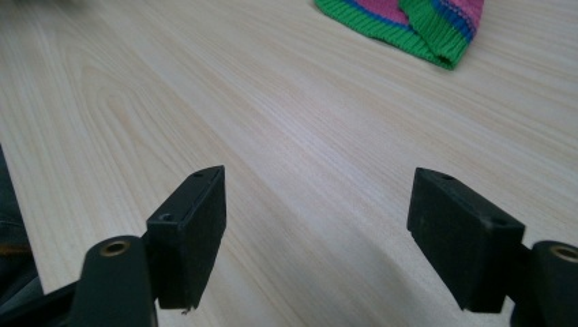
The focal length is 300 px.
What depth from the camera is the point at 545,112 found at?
150mm

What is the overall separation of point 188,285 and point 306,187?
0.08 meters

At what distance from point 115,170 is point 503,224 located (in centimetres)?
17.6

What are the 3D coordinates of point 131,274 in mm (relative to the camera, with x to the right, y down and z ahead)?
(-29, 20, 54)

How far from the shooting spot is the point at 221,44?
22.3 cm

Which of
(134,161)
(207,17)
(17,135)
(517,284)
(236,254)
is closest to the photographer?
(517,284)

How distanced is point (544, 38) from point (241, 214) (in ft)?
0.69

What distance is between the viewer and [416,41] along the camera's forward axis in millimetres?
193

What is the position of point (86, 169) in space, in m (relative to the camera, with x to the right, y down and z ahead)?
(-0.115, 0.004, 0.168)

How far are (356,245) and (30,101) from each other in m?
0.24

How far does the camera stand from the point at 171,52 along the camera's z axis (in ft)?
0.74

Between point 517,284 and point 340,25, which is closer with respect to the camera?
point 517,284

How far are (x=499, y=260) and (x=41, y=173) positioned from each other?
21.7 cm

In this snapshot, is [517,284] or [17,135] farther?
[17,135]

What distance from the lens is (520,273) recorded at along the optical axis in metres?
0.06

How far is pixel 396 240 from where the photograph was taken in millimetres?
123

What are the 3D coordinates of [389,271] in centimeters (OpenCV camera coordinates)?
(4.0, 4.3, 11.7)

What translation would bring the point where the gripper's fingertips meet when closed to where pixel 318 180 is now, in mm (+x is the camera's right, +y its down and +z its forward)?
(6, 2, 32)

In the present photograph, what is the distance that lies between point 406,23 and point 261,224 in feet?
0.56

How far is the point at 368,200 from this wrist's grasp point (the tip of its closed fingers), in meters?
0.04

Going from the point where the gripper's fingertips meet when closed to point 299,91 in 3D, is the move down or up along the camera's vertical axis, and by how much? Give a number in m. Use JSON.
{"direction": "up", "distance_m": 0.050}

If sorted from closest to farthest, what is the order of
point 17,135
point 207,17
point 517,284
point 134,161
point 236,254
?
point 517,284 < point 236,254 < point 134,161 < point 17,135 < point 207,17

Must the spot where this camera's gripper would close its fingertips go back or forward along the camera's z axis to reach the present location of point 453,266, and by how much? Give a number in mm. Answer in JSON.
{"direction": "back", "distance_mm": 38}

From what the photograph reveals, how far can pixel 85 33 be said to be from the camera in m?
0.26

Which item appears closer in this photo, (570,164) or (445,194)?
(445,194)

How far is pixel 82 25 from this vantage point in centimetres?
27.0

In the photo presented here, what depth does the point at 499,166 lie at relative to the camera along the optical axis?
136 millimetres
